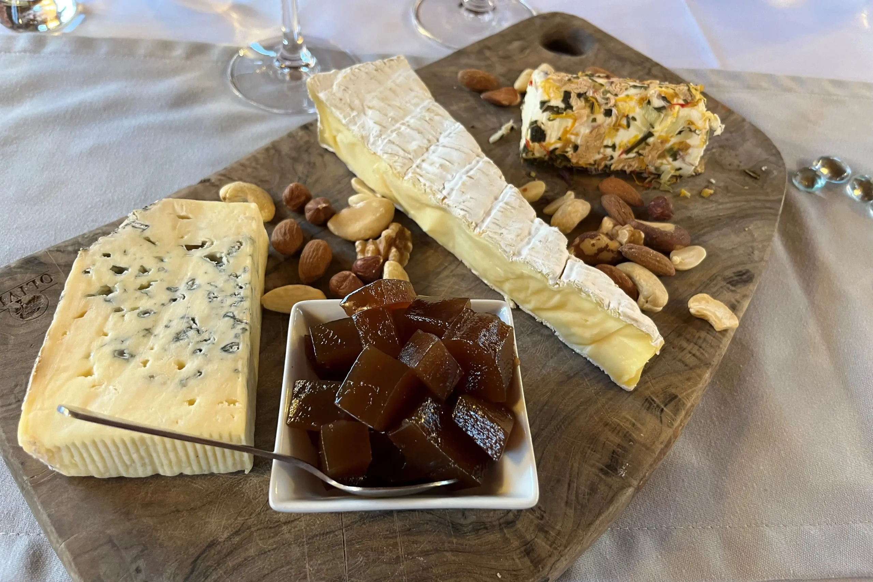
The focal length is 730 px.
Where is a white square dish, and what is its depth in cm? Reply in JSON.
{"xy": [325, 498], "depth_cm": 21.9}
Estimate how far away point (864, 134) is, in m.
0.435
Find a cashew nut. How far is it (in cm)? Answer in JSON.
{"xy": [362, 219], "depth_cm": 31.6}
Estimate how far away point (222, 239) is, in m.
0.280
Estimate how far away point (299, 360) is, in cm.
24.8
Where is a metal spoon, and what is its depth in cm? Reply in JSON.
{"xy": [250, 451], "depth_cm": 21.9}
